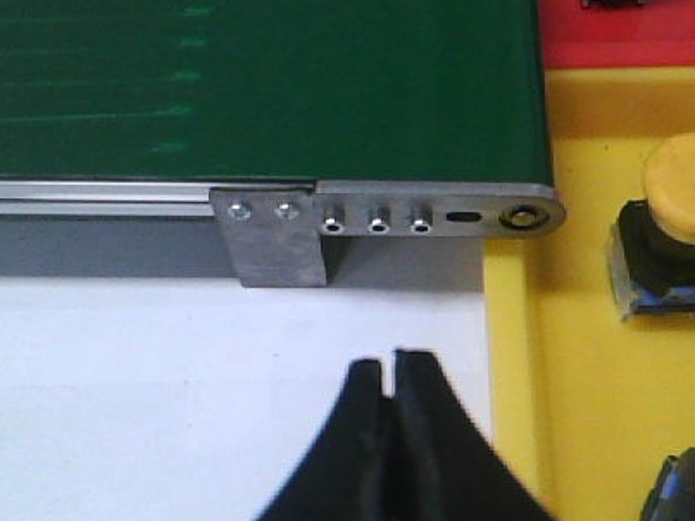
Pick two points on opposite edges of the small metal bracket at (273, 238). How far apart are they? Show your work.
Actual span ~ 3.4 cm
Endpoints: (223, 238), (319, 238)
Span in the image = 319 - 223 = 96 px
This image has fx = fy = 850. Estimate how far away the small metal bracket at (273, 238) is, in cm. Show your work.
Depth = focal length * actual span / span in the image = 850 * 3.4 / 96 = 30.1 cm
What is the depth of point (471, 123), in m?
0.28
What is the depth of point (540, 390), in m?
0.29
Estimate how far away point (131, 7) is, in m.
0.31
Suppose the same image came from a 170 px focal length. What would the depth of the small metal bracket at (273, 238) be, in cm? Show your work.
Depth = focal length * actual span / span in the image = 170 * 3.4 / 96 = 6.0 cm
